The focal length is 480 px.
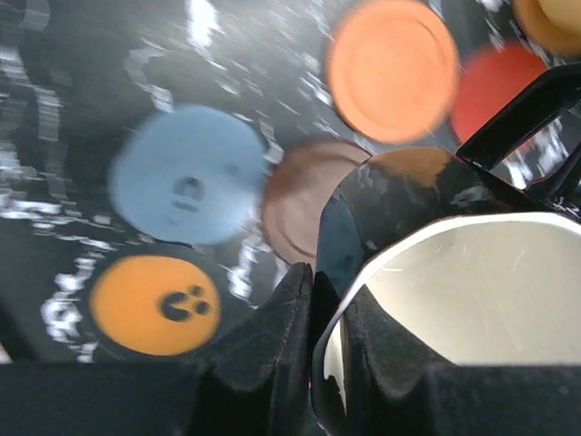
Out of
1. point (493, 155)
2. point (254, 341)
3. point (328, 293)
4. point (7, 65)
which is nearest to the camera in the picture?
point (254, 341)

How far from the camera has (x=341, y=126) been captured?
30.9cm

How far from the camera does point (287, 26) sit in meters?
0.29

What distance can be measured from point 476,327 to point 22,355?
26.7 cm

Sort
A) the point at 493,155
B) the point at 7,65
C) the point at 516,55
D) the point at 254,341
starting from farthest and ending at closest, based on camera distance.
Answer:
the point at 516,55 → the point at 7,65 → the point at 493,155 → the point at 254,341

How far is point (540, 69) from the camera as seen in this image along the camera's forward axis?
32.9 cm

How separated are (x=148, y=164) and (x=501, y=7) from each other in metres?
0.25

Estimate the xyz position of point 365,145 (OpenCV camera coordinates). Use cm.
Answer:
(5.0, -4.8, 31.5)

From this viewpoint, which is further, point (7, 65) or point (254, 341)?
point (7, 65)

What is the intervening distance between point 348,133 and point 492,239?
183 mm

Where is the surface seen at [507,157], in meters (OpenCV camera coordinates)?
(0.161, -0.045, 0.343)

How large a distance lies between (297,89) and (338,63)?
3.0 centimetres

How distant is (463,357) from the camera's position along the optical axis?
0.15m

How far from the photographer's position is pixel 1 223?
27.9 cm

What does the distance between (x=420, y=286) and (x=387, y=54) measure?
19.1cm

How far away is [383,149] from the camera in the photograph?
31.8 cm

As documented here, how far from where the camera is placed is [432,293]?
0.507 ft

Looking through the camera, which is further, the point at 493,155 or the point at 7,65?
the point at 7,65

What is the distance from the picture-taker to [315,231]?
316mm

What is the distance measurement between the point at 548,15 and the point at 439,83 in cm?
9.2

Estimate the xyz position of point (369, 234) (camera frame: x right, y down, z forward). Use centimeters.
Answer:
(1.9, 0.4, 11.4)

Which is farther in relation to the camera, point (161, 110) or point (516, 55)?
point (516, 55)

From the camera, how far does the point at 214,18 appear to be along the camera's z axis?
277 millimetres
